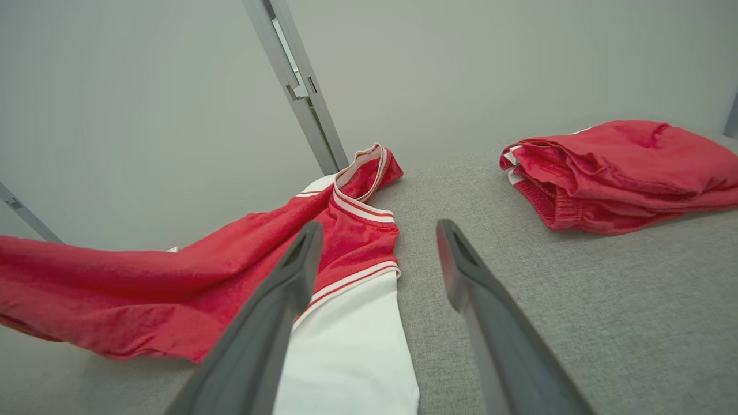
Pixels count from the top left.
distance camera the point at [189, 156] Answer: 0.740 m
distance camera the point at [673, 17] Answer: 0.528 m
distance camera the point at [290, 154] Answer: 0.731 m
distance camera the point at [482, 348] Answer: 0.068 m
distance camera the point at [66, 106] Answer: 0.672 m
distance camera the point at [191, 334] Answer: 0.235 m
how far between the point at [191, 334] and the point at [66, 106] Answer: 0.837 m
